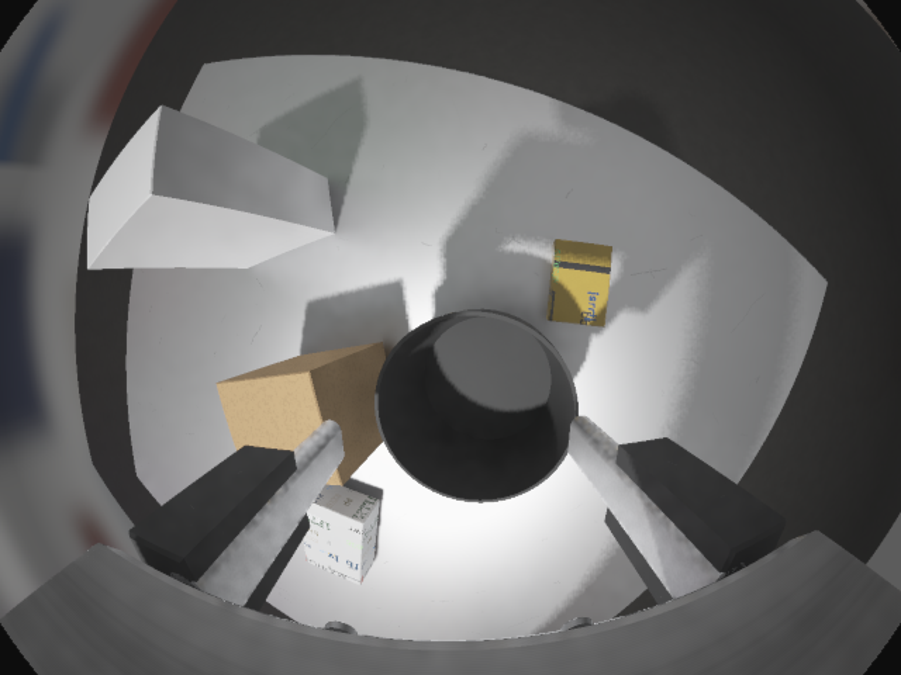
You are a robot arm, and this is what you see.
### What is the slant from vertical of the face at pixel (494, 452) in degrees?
9

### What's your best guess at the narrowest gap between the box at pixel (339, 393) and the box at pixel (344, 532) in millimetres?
57

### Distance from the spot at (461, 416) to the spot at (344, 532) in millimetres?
153

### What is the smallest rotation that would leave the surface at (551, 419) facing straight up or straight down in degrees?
83

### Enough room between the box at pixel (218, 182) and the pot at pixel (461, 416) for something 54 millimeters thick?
Yes.

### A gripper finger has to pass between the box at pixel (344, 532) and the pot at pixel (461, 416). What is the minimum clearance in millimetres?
102

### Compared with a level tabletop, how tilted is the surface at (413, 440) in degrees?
87

